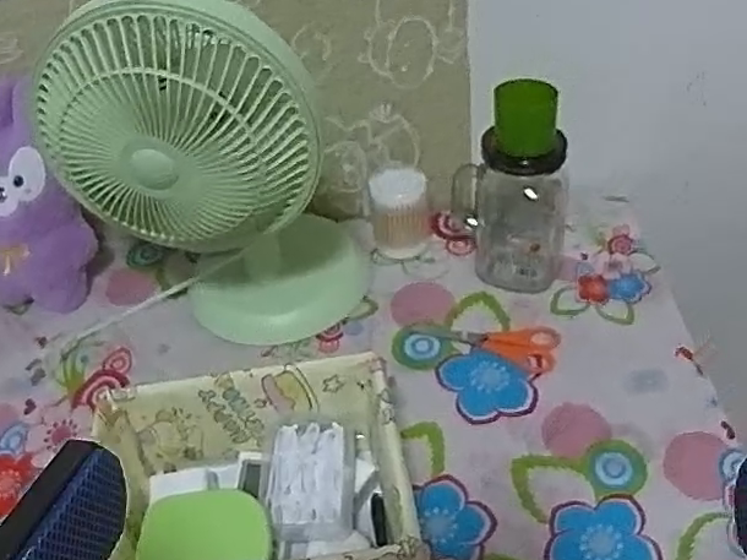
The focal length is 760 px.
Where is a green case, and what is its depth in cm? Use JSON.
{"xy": [205, 533], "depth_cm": 42.5}
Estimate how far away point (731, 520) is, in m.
0.479
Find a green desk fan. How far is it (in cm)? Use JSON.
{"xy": [187, 158], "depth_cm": 47.5}
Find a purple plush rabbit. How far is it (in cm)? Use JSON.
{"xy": [22, 205], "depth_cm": 62.8}
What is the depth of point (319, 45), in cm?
67.6
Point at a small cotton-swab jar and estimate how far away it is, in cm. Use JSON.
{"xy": [397, 211], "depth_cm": 69.3}
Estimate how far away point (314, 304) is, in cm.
65.8
